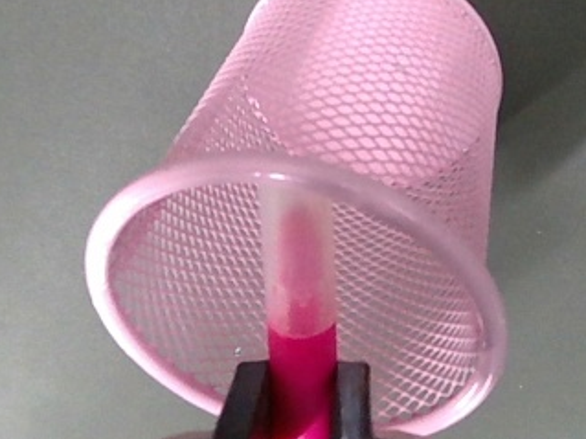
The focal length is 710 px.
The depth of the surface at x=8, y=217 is 31 centimetres.
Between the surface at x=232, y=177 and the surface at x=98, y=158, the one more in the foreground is the surface at x=232, y=177.
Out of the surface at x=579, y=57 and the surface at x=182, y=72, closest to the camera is the surface at x=579, y=57.
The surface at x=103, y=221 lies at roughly 14 centimetres from the camera.
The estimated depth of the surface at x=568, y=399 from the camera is 30 centimetres.
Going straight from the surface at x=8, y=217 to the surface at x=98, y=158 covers 7 centimetres.
